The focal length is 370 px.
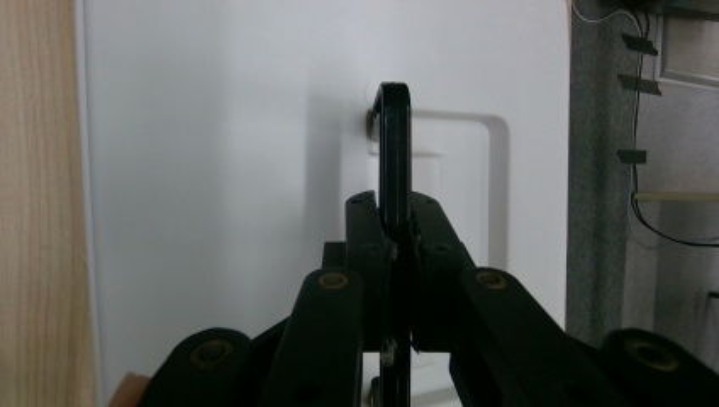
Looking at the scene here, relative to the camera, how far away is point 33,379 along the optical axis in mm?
219

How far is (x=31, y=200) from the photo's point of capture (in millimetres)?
215

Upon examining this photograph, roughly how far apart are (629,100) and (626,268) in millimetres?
577

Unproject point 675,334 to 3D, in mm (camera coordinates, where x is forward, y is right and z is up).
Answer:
(1370, 1187, -494)

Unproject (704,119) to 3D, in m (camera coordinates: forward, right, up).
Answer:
(1.376, 1.298, 0.314)

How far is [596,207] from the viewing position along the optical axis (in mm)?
1209

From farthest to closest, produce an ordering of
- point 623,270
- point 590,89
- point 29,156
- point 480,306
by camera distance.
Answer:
point 623,270 > point 590,89 > point 29,156 > point 480,306

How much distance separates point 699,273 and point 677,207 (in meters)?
0.289

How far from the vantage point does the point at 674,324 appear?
136.5 centimetres

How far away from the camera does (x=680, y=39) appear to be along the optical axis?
4.291 ft

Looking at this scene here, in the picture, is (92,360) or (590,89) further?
(590,89)

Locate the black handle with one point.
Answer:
(394, 153)

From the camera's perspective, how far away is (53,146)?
0.713 feet

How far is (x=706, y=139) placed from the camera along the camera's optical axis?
138.6 centimetres

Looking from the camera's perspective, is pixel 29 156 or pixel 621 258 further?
pixel 621 258

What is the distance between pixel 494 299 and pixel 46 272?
26.2 centimetres

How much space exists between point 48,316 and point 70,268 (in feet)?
0.099

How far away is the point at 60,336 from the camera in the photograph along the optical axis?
22.2cm
